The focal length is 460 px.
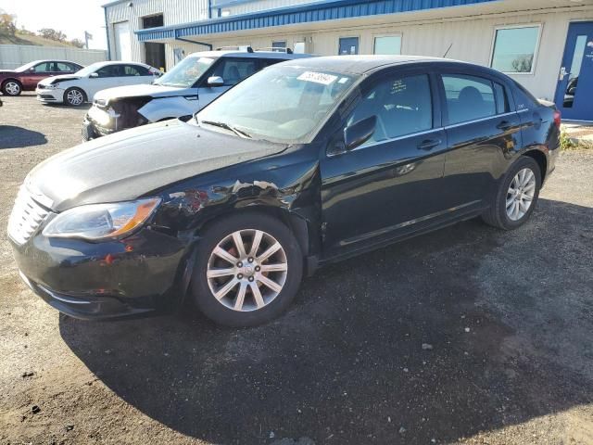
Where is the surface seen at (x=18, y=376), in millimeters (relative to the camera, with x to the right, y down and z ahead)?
(-1542, 857, 2541)

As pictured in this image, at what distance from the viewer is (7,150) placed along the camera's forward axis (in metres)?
8.41

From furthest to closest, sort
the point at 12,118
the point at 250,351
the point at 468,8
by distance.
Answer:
the point at 12,118, the point at 468,8, the point at 250,351

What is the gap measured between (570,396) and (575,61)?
1041cm

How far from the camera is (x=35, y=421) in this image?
2242 millimetres

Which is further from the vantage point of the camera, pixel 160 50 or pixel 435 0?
pixel 160 50

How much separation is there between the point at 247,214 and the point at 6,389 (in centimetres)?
161

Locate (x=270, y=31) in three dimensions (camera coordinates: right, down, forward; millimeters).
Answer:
(-1043, -7519, 18062)

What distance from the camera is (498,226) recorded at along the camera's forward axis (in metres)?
4.61

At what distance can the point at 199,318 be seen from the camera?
10.2 ft

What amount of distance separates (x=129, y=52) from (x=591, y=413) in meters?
34.5

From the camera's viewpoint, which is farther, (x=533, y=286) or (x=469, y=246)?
(x=469, y=246)

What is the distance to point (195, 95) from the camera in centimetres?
727

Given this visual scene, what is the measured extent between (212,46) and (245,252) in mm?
23177

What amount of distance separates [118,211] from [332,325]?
5.03ft

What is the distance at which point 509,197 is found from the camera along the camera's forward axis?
4.61m

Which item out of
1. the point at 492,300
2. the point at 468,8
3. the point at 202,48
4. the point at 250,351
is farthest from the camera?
the point at 202,48

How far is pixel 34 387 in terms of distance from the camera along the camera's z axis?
247 centimetres

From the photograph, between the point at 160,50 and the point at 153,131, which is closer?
the point at 153,131

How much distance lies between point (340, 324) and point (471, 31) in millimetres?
11357

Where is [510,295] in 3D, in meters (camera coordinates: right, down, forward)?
(1.63, 0.56, 3.50)

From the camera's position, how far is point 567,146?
8.70 meters

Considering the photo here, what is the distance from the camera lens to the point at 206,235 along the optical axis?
2.70m
